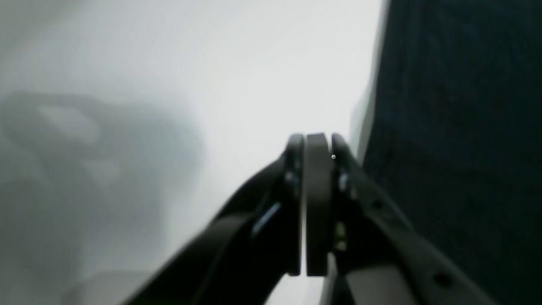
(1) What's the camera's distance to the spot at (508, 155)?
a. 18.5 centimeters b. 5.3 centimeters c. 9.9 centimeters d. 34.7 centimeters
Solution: a
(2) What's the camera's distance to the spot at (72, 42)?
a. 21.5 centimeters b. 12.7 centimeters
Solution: a
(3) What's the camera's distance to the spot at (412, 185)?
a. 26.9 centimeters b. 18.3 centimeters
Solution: b
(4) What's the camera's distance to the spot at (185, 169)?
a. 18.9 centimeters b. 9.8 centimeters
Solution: a
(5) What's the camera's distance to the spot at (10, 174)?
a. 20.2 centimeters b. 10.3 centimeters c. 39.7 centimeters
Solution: a
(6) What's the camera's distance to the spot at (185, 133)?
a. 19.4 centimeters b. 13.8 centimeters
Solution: a
